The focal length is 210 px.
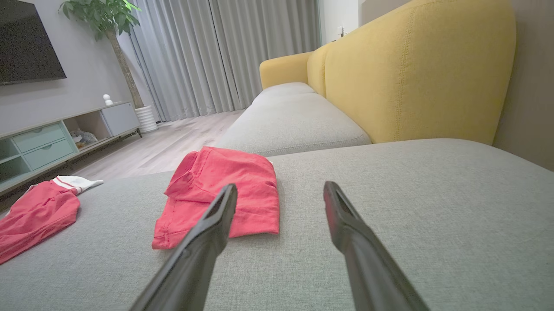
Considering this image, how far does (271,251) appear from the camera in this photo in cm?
23.9

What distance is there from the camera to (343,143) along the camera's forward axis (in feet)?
2.163

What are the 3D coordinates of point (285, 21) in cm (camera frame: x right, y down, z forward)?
(13.0, -233.8, 324.4)

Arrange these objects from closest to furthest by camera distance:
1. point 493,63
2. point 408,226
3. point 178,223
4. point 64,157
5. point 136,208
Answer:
1. point 408,226
2. point 178,223
3. point 136,208
4. point 493,63
5. point 64,157

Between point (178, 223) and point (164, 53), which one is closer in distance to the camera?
point (178, 223)

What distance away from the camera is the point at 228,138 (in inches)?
31.03

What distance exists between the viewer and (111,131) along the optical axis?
7.992 feet

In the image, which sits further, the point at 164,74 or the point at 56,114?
the point at 164,74

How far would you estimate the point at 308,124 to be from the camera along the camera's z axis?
2.476 ft

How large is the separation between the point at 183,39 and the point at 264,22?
51.93 inches

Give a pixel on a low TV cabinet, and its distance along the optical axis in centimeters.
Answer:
(52, 138), 180.1 centimeters

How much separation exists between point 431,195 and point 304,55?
2817 mm

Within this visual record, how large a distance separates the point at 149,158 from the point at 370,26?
2048 millimetres

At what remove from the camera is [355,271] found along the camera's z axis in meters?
0.071

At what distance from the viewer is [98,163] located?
2151 millimetres

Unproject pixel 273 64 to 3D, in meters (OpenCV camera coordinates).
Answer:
(-0.053, -1.391, 2.724)

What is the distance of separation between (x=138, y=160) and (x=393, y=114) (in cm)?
215.8

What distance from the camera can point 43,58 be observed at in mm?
1997
